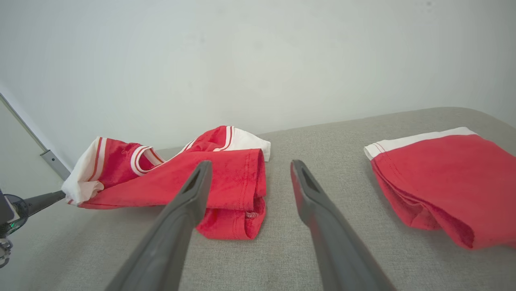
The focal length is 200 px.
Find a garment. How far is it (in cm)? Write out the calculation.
Position in the image: (146, 184)
Edge pixels: (73, 171), (265, 185)
Size in pixels = sqrt((265 - 73)**2 + (185 - 171)**2) = 193 px
Actual size ~ 28.2 cm
Distance from the camera = focal length * actual size / size in pixels = 200 * 28.2 / 193 = 29.2 cm
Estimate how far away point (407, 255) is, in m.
0.19
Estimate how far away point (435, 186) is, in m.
0.20
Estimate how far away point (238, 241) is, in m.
0.24
